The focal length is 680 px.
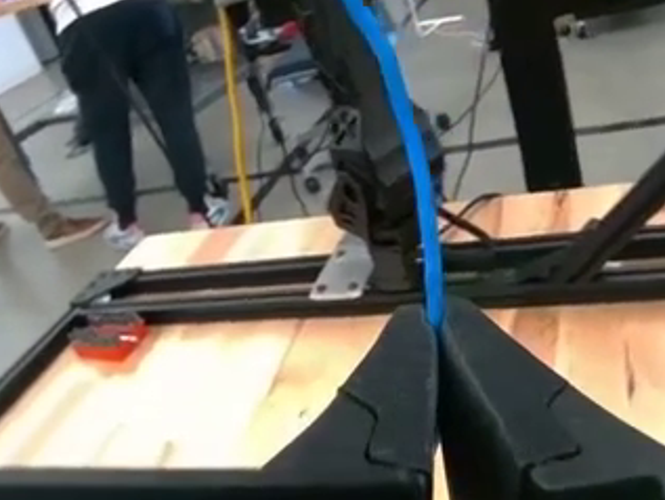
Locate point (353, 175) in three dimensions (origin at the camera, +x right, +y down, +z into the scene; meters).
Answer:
(0.017, -0.058, 0.529)

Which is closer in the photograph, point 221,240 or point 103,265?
point 221,240

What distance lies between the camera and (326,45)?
487 mm

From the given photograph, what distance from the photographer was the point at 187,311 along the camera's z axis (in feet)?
2.19

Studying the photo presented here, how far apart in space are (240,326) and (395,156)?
0.23 metres

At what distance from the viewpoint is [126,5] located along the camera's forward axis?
7.434 feet

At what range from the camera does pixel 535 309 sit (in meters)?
0.52

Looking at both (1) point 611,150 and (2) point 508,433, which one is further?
(1) point 611,150

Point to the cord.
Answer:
(384, 49)

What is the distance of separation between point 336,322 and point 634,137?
1.95 meters

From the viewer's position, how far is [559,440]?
6.2cm

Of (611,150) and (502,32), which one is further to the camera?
(611,150)

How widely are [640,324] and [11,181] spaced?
122.00 inches

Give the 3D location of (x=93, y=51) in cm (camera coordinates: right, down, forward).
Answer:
(-80.9, -67.5, 231.8)

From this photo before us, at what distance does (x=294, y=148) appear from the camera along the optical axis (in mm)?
2879

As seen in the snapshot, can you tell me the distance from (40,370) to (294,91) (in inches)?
111.43

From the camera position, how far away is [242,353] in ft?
1.98

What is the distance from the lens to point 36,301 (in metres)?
2.66
